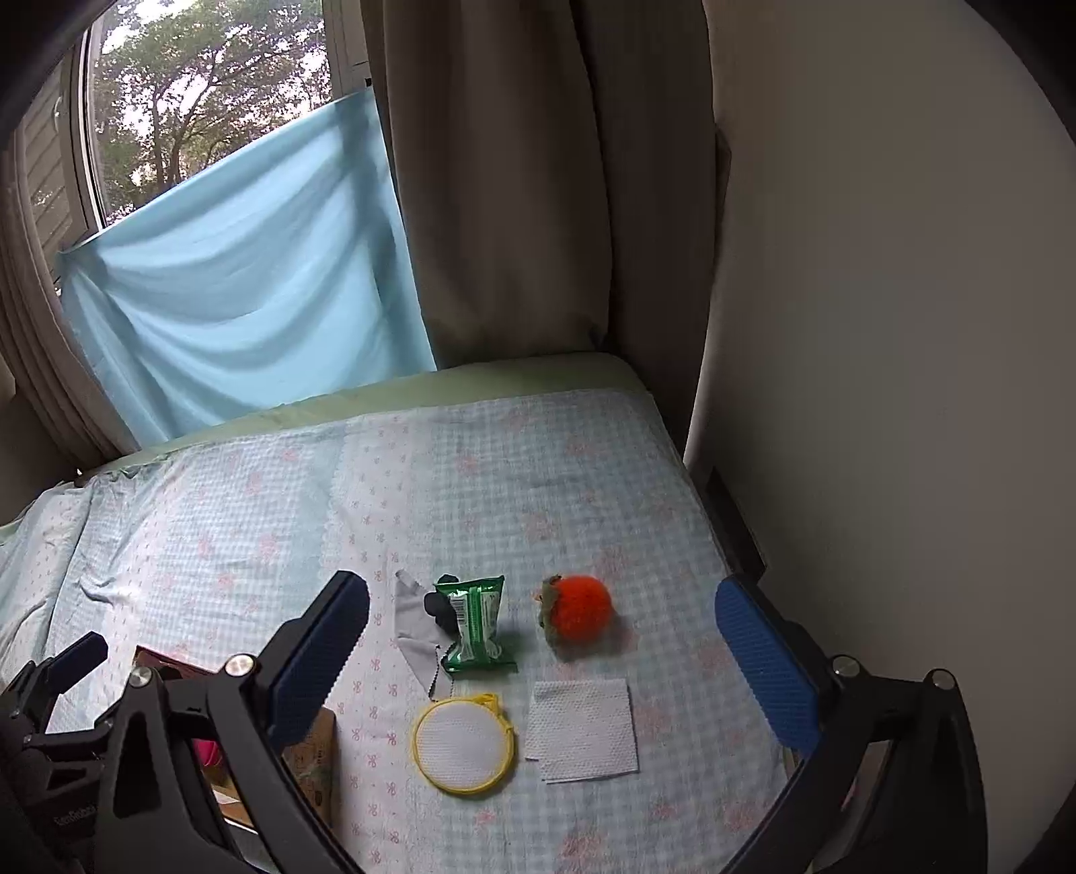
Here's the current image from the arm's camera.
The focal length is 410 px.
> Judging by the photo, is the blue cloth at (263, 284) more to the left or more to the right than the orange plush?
left
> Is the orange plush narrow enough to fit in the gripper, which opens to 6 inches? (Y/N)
Y
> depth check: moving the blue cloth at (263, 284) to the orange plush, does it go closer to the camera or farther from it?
closer
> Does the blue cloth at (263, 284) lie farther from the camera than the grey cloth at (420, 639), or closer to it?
farther
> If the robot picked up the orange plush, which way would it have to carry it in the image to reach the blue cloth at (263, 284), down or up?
up
